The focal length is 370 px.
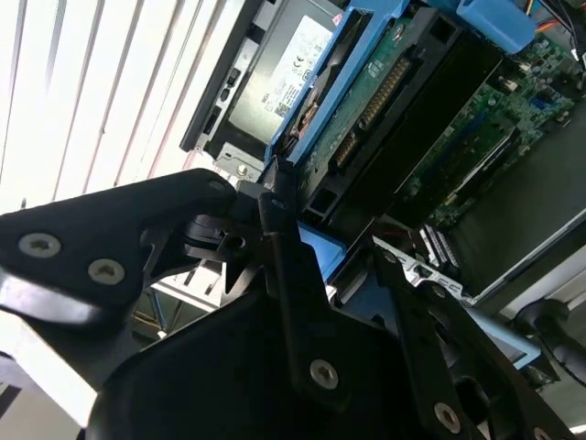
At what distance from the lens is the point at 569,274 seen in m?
0.566

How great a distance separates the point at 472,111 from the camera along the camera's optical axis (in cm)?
42.6

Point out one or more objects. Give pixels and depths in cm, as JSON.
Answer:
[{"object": "disk", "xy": [366, 87], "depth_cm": 12.4}]

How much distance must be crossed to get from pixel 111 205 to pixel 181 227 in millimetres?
23

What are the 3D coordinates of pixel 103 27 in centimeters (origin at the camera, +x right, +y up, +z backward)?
(-22.1, 22.5, -42.2)

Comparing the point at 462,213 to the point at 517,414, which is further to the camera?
the point at 462,213

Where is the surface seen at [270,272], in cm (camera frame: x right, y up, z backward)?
(-0.5, -1.3, -8.7)

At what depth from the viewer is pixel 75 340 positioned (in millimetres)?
63

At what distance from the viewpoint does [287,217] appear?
4.37 inches

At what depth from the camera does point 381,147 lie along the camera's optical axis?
0.118 meters

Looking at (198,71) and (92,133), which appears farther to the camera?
(92,133)

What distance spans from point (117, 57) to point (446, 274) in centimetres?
45.7

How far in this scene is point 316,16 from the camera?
26.2cm

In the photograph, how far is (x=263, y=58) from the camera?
27.8 cm

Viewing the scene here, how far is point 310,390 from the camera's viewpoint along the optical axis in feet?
0.200

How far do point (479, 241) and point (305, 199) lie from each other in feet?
1.299

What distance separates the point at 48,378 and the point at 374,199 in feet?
0.335

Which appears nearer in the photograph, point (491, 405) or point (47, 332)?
point (47, 332)
